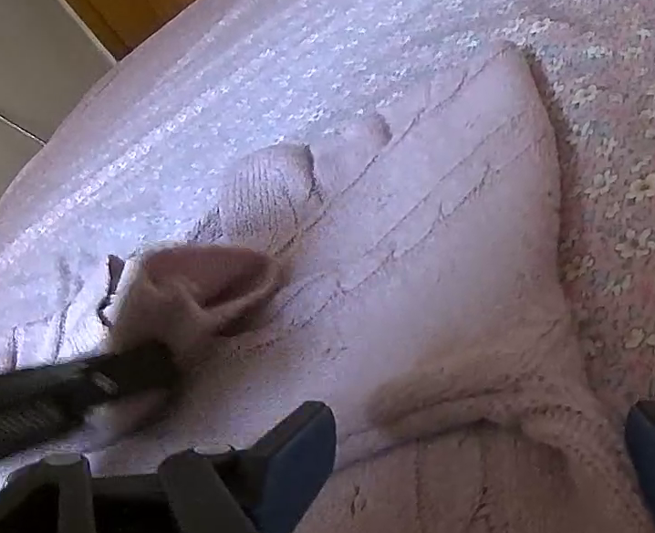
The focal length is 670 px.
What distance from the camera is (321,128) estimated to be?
41.4 centimetres

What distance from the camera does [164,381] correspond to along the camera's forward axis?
0.280m

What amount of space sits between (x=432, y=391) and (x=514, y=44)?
210mm

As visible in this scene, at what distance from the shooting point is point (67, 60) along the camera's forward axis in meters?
3.215

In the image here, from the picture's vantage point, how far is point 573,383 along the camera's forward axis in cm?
15.8

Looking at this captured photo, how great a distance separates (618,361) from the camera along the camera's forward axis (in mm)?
168

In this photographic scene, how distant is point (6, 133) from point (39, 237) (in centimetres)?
234.9

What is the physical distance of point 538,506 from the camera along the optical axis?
0.147m

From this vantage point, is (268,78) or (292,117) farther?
(268,78)

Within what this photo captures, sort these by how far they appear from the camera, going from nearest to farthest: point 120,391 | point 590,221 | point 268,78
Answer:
point 590,221
point 120,391
point 268,78

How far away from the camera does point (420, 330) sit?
8.32 inches

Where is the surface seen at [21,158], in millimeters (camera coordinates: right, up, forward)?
(-1372, 461, 2780)

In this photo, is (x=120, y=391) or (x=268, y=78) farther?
(x=268, y=78)

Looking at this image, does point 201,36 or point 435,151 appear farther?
point 201,36

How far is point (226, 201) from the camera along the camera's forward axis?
382 millimetres

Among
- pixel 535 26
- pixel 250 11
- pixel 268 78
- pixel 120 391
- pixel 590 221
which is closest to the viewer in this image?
pixel 590 221

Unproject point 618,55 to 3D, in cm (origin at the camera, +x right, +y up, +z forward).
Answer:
(12.3, 9.3, 26.6)

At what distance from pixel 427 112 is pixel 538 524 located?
0.208 m

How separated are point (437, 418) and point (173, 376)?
0.142m

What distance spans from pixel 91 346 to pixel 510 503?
305mm

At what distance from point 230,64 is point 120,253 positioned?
0.290 m

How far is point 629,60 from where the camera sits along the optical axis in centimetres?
25.8

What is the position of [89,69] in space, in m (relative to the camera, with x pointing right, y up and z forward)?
(-1.274, 0.996, 3.313)
